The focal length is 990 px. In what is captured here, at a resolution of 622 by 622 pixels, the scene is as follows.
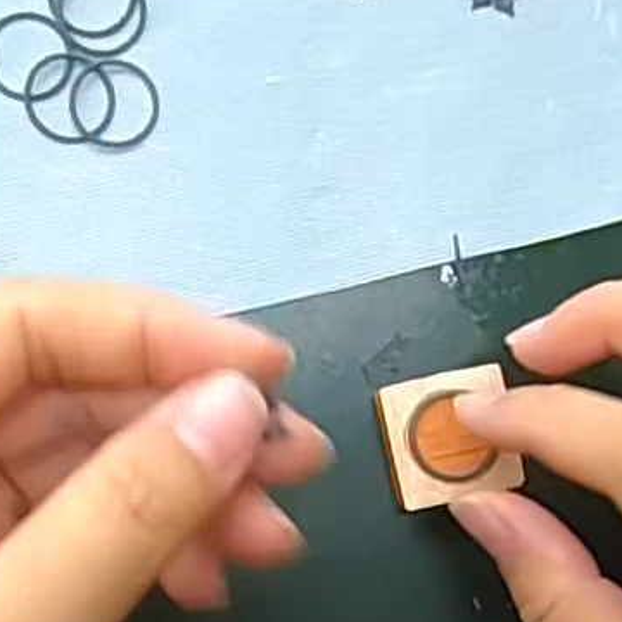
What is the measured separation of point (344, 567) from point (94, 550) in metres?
0.105

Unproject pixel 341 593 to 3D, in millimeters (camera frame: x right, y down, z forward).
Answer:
(7, 66, 227)

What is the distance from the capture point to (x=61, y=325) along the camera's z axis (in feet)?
0.511

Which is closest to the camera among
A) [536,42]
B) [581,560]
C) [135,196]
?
[581,560]

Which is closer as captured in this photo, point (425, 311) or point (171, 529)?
point (171, 529)

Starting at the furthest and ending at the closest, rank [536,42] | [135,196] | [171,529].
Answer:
[536,42]
[135,196]
[171,529]

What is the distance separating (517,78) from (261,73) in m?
0.062

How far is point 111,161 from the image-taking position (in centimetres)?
23.2

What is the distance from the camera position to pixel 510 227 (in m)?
0.245

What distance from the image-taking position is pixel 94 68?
0.769 feet

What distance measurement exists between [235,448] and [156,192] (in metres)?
0.094

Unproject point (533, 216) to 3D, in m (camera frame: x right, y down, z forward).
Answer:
(0.053, -0.022, 0.247)

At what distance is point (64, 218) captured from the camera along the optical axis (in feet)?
0.745

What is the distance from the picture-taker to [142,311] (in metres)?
0.159

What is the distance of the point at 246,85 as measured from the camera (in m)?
0.241

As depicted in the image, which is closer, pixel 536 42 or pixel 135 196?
pixel 135 196

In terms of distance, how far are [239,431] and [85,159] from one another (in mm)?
100

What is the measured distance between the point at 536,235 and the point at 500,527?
0.075m

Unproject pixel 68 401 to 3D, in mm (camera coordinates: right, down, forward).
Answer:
(-43, 16, 172)

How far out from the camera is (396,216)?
0.241 metres

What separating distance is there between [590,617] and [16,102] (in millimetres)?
167

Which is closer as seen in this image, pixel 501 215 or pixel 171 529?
pixel 171 529

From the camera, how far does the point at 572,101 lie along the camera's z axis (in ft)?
0.833
